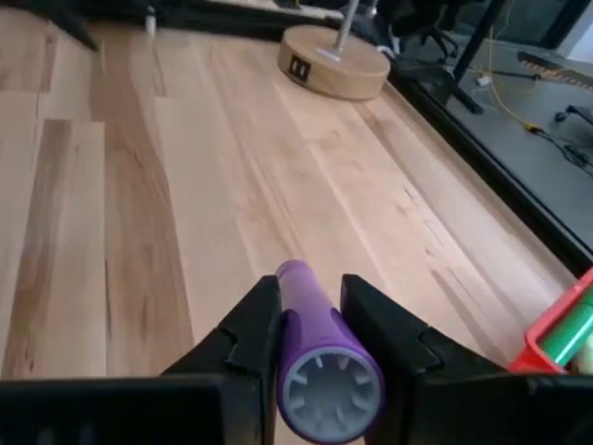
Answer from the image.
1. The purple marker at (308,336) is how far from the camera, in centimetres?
7.4
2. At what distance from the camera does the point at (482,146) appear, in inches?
17.6
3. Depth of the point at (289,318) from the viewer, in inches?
3.5
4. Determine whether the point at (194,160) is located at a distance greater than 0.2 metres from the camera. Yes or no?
yes
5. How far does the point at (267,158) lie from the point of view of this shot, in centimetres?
35.0
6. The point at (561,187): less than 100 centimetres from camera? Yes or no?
no
